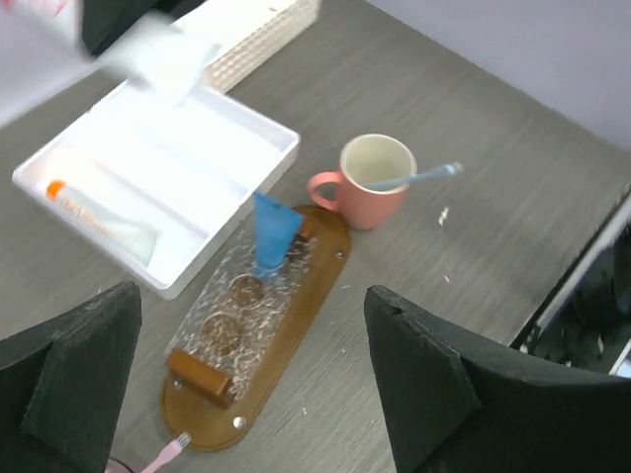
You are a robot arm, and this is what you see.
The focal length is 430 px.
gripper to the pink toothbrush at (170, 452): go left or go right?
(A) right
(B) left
(B)
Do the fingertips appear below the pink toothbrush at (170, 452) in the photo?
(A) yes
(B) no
(B)
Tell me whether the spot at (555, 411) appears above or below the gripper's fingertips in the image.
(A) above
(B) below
(B)
